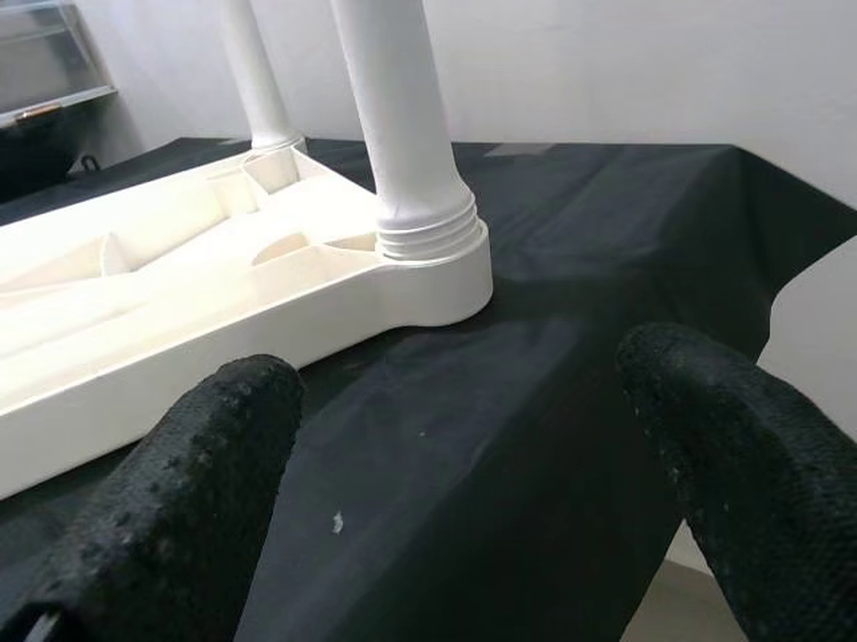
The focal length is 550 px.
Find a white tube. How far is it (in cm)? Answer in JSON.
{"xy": [430, 221], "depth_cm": 26.3}
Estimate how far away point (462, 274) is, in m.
0.276
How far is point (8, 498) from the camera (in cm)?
23.7
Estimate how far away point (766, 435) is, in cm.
6.4
